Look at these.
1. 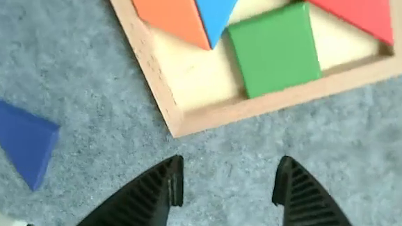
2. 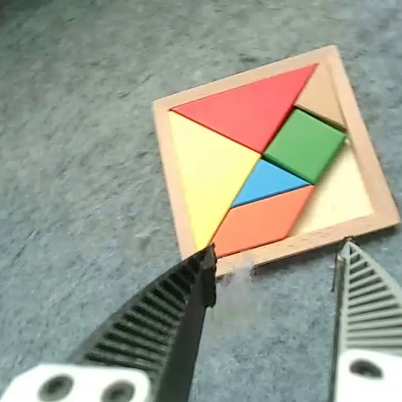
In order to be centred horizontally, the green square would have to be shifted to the left.
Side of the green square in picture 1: right.
